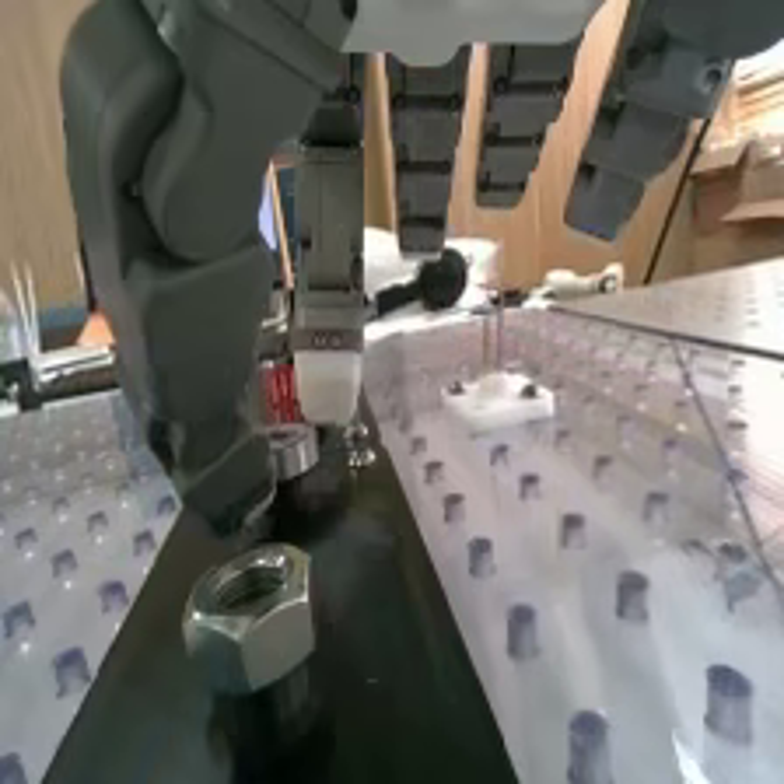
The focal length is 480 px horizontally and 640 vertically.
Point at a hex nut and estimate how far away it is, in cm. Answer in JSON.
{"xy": [250, 617], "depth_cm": 6.7}
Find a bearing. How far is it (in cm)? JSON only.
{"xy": [295, 449], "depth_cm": 13.2}
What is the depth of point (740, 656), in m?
0.081
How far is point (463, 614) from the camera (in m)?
0.101
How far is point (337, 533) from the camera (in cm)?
12.2
